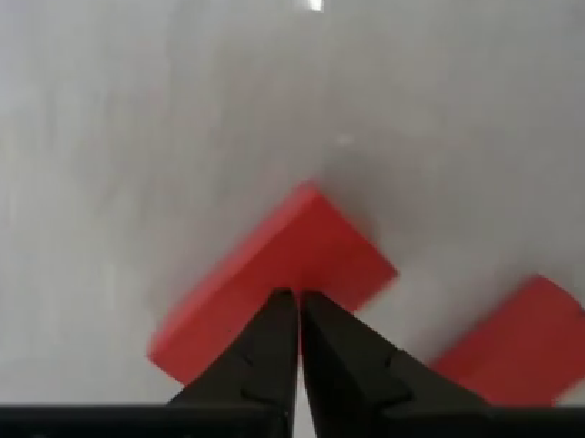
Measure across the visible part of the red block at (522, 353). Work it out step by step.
Physical size ≈ 2.7 cm
Edges: (489, 315), (558, 395)
Size in the image = √((558 − 489)² + (395 − 315)²) = 106 px
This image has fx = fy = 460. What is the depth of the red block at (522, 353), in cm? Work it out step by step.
Depth = focal length × physical size / size in the image = 460 × 2.7 / 106 = 11.7 cm
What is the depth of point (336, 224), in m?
0.112
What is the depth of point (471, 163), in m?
0.122
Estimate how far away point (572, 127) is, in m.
0.119
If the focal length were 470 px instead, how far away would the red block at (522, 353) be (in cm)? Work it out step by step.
Depth = focal length × physical size / size in the image = 470 × 2.7 / 106 = 12.0 cm
